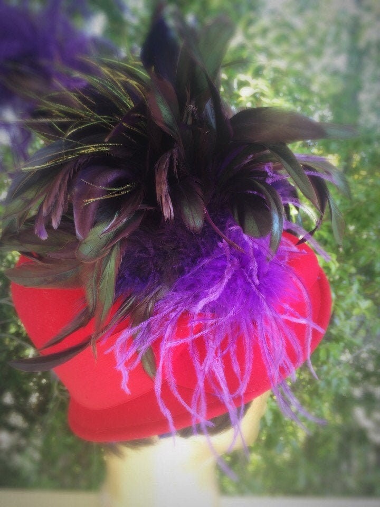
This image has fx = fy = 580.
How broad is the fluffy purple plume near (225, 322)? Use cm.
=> about 15.4 centimeters
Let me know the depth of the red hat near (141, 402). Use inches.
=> about 19.8 inches
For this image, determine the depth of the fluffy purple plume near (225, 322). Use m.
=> about 0.469 meters
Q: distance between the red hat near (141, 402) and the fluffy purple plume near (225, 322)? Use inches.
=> about 4.2 inches
